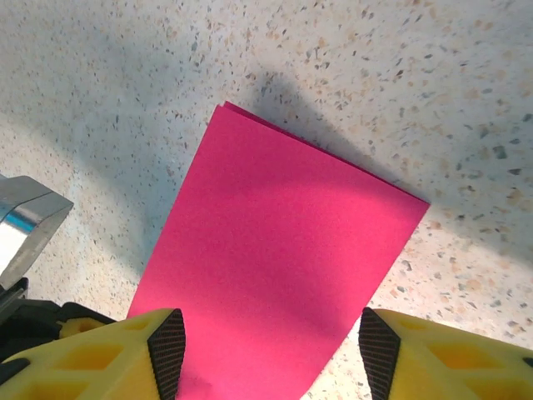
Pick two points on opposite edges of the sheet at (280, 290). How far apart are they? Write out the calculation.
Physical size: about 9.4 cm
Edge pixels: (162, 230), (351, 326)
Apparent size = sqrt((351 - 162)^2 + (326 - 230)^2) = 212 px
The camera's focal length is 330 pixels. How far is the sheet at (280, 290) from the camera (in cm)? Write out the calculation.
Distance = focal length * physical size / apparent size = 330 * 9.4 / 212 = 14.6 cm
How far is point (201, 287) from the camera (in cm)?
14.9
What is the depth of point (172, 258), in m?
0.147
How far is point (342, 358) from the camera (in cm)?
15.1
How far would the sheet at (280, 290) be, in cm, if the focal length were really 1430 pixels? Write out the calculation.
Distance = focal length * physical size / apparent size = 1430 * 9.4 / 212 = 63.4 cm
